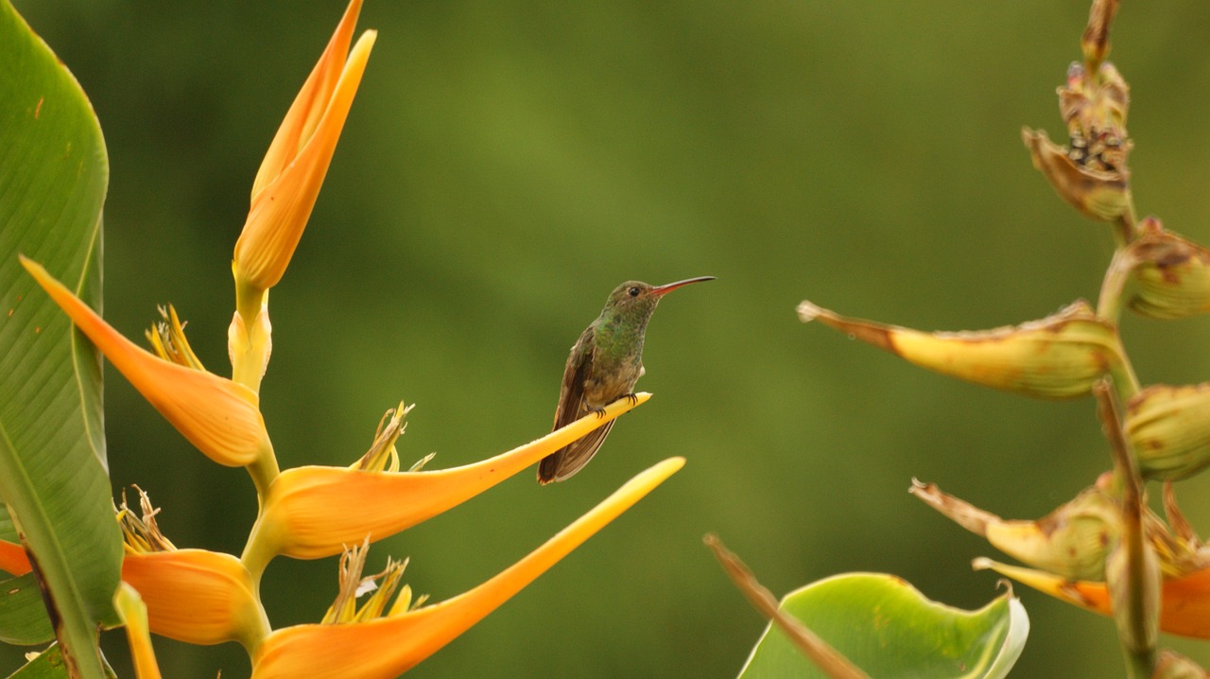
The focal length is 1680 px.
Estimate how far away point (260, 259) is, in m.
0.687
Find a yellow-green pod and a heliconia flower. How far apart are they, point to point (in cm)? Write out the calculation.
Yellow-green pod: pixel (1005, 351), depth ~ 56.5 cm
Heliconia flower: pixel (385, 496), depth ~ 68.5 cm
Offset in the image plane ~ 23.2 cm
Depth offset = 68.5 - 56.5 = 12.0 cm
Total distance = sqrt(offset in the image plane**2 + depth offset**2) = sqrt(23.2**2 + 12.0**2) = 26.1 cm
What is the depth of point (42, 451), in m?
0.706
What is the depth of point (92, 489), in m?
0.695
